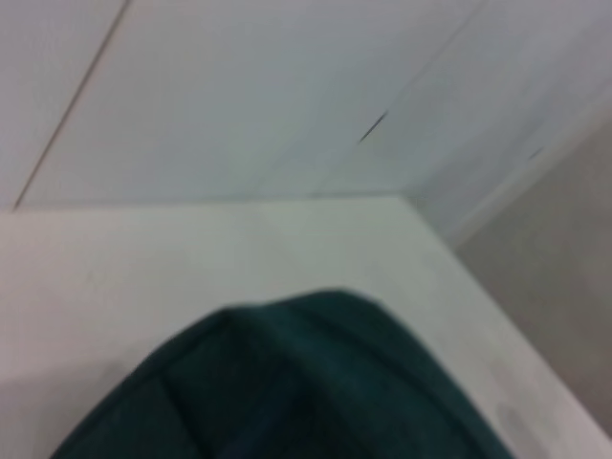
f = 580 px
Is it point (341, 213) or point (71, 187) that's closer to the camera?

In this photo, of point (341, 213) and point (71, 187), the one closer to the camera is point (71, 187).

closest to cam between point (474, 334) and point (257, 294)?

Of point (257, 294) and point (474, 334), the one nearer the lens is point (257, 294).

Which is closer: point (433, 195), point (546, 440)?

In the depth comparison of point (433, 195) and point (546, 440), the closer one is point (546, 440).

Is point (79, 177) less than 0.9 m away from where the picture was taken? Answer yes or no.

yes

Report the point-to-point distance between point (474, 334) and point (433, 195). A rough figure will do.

The distance separating point (474, 334) and point (433, 195) is roughly 0.34 m.

